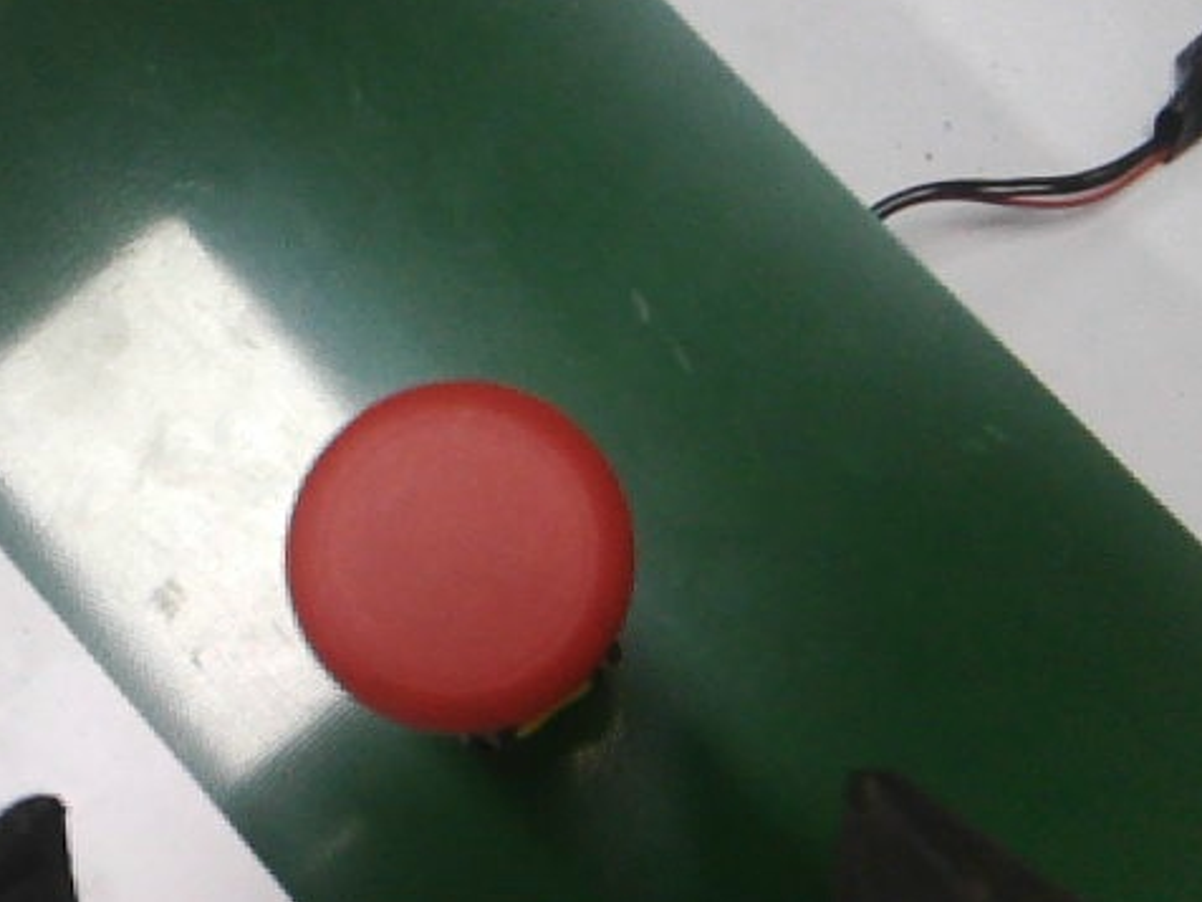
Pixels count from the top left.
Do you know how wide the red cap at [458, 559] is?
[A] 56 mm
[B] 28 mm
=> [B]
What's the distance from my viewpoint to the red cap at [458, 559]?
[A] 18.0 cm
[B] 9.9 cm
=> [B]
